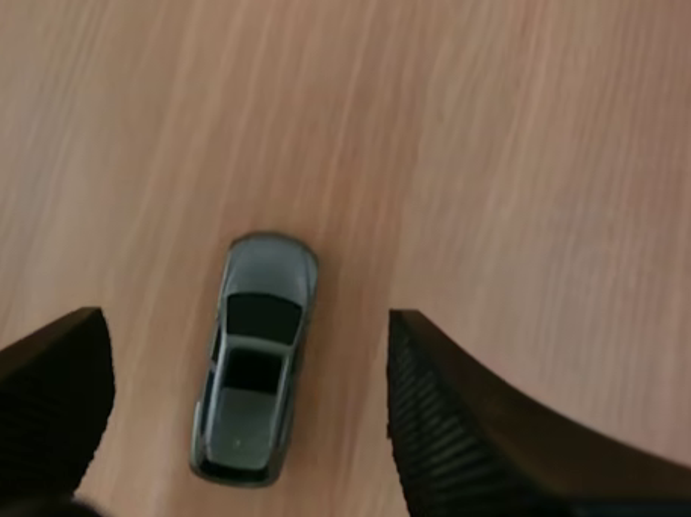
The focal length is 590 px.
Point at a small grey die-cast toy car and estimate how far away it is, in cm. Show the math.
Pixel: (245, 407)
Edge pixels: (231, 484), (276, 234)
Apparent size = sqrt((276 - 231)^2 + (484 - 234)^2) = 254 px
Real size ≈ 6.6 cm
Depth = focal length * real size / apparent size = 590 * 6.6 / 254 = 15.3 cm
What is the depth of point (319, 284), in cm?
17.6
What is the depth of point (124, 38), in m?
0.18
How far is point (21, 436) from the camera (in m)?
0.09
